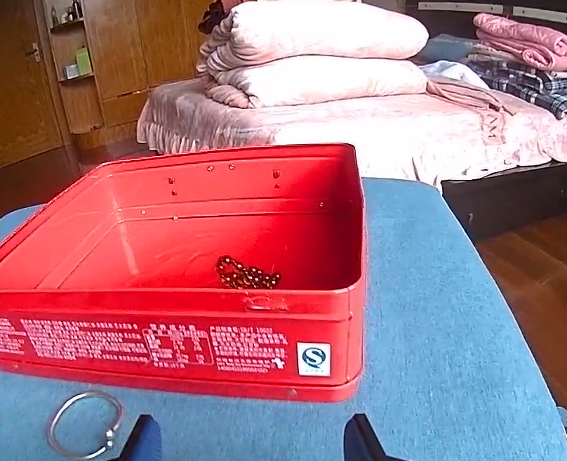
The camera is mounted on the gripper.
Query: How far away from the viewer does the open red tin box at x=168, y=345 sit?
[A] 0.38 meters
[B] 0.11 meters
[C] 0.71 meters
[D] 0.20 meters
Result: D
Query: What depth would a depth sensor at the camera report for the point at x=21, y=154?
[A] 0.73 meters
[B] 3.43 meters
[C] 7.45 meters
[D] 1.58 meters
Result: B
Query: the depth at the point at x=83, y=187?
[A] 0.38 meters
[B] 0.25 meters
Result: A
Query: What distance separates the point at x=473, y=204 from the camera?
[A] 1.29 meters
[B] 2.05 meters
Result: A
